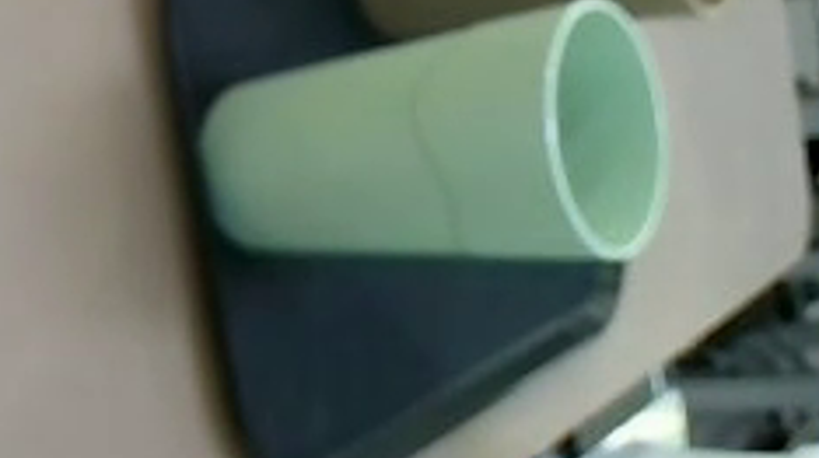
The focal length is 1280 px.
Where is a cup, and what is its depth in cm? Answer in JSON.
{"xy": [509, 138], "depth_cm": 38.9}
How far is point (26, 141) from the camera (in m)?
0.405
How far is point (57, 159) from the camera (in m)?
0.417
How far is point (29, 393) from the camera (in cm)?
39.5
